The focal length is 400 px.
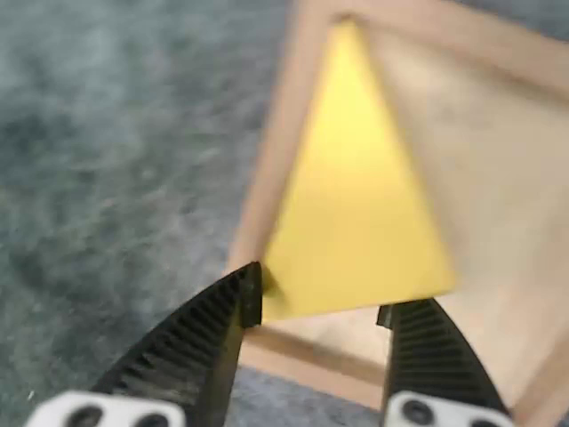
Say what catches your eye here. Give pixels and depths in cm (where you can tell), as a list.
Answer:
- yellow triangle [356,205]
- tray [284,141]: 12.8 cm

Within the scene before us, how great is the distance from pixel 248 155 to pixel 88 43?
62 millimetres

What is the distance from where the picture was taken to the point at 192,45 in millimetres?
128

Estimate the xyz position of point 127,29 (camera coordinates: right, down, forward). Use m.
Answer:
(-0.052, -0.058, 0.128)

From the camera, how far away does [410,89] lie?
117 millimetres

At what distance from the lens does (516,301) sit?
132 mm

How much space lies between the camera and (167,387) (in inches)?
3.18

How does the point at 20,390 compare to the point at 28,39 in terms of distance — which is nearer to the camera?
the point at 28,39

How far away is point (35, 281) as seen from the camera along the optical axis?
15.3 cm

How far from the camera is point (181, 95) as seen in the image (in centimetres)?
13.4

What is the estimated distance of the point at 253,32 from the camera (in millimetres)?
125

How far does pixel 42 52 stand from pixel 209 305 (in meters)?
0.101

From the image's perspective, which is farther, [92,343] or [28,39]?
[92,343]

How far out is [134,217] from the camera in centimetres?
14.8

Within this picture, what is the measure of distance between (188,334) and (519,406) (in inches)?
4.67

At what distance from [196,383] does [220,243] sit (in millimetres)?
71

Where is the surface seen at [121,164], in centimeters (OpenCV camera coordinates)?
(-6.0, -1.8, 14.2)
